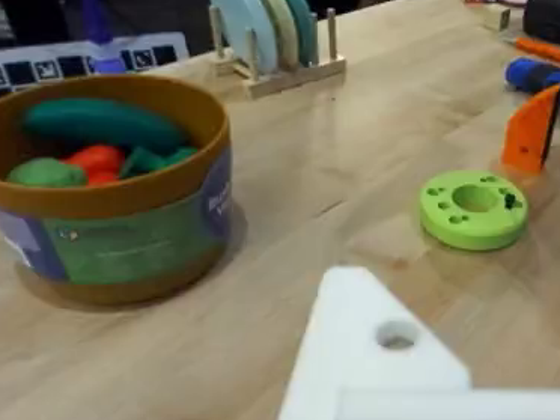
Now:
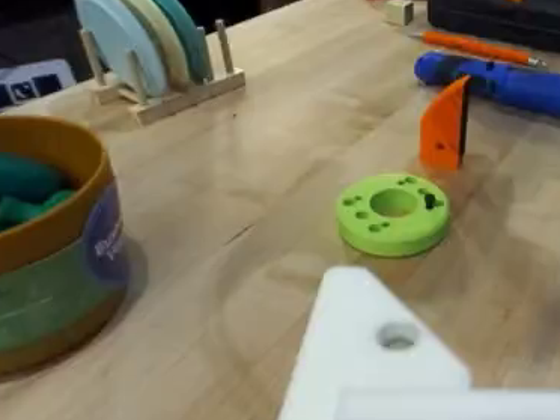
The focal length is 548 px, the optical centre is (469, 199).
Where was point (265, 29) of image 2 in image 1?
[369, 21]
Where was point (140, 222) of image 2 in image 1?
[241, 186]
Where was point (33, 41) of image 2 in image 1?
[157, 14]
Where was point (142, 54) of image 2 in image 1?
[260, 34]
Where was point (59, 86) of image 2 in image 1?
[174, 57]
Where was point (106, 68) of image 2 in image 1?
[226, 43]
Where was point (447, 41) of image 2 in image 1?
[540, 49]
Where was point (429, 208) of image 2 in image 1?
[508, 208]
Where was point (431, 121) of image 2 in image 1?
[518, 124]
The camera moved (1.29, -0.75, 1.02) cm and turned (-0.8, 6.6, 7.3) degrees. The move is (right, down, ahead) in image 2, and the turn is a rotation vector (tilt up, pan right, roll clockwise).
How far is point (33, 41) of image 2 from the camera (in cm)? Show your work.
Same point in image 1: (157, 14)
Lens distortion: small
With the camera's turn undone = (157, 14) rotated by (0.8, -6.6, -7.3) degrees = (41, 39)
Shift in x = 41 - 33 = 8 px, too small to triangulate
Depth by eye: about 138.3 cm
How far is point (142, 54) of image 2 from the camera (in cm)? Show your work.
Same point in image 1: (260, 34)
Lens distortion: small
With the camera's turn undone = (260, 34) rotated by (0.8, -6.6, -7.3) degrees = (162, 50)
Shift in x = 162 - 142 = 20 px
Pixels from centre = 162 - 469 = -307 px
Depth = (focal length * move right - pixels from centre * move ahead) / shift = (548 * 1.29 - (-307) * 1.02) / 20 = (706.92 - (-313.14)) / 20 = 1020.06 / 20 = 51.0 cm
